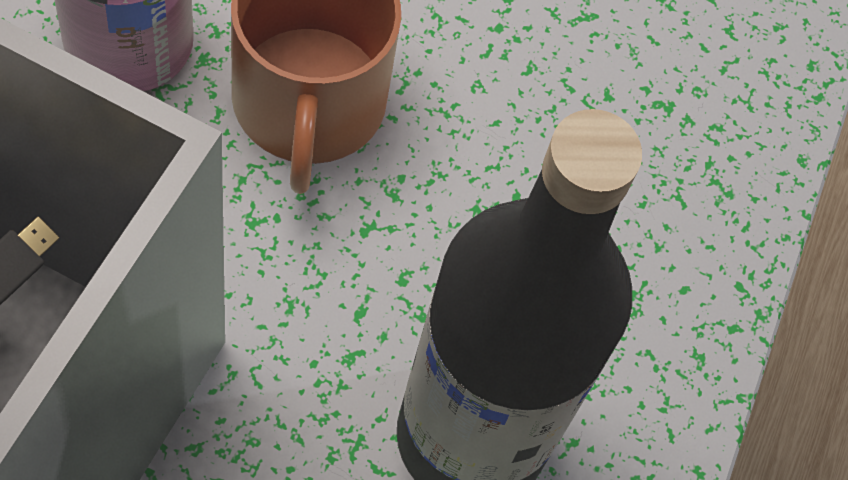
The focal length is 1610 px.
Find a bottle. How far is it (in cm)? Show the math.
Position in the image: (524, 314)
Edge pixels: (439, 274), (625, 329)
Size in pixels = √((625 − 439)² + (329 − 274)²) = 194 px
True size ≈ 7.4 cm
Depth = focal length × true size ÷ size in pixels = 1610 × 7.4 ÷ 194 = 61.4 cm
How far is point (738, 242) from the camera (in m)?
0.85
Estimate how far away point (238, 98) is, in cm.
82.9
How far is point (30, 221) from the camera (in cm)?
75.9
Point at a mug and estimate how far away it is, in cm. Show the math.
Position in the image: (312, 53)
Edge pixels: (231, 97), (387, 97)
Size in pixels = 387 − 231 = 156 px
True size ≈ 8.1 cm
Depth = focal length × true size ÷ size in pixels = 1610 × 8.1 ÷ 156 = 83.6 cm
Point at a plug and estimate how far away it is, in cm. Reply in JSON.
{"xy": [22, 255], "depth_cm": 64.5}
